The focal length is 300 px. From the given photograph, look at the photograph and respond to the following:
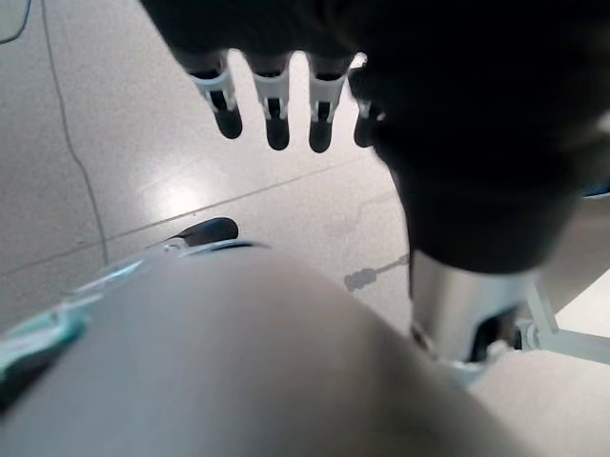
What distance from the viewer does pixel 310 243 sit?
67.6cm

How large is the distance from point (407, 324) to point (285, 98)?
667mm

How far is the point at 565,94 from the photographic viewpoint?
0.169ft

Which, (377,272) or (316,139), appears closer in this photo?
(316,139)

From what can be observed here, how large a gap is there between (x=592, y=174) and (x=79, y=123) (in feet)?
2.488

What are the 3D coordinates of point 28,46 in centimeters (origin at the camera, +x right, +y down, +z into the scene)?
(-54.7, -38.1, 57.6)

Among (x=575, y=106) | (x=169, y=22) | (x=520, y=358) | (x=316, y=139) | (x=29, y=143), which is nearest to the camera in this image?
(x=575, y=106)

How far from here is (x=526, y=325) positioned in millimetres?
681

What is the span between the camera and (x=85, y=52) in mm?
602

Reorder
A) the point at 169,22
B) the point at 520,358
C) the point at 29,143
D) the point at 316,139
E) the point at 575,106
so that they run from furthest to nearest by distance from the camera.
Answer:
the point at 520,358
the point at 29,143
the point at 316,139
the point at 169,22
the point at 575,106

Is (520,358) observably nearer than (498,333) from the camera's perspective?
No

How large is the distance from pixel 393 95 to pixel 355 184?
686 mm

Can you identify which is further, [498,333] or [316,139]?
[316,139]

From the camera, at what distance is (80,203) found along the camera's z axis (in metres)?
0.572

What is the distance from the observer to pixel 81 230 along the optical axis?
0.567 metres

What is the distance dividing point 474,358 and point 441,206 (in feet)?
0.188

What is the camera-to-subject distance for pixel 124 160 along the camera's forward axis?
59.8cm

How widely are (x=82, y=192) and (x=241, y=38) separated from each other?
2.101 feet

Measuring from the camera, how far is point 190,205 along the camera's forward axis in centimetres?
61.8

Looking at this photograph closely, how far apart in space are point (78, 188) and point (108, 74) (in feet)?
0.792

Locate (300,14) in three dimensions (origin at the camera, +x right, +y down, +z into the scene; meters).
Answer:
(-0.002, -0.057, 0.075)

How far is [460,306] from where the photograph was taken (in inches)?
3.46

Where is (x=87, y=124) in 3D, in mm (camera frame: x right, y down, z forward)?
(-433, -230, 588)
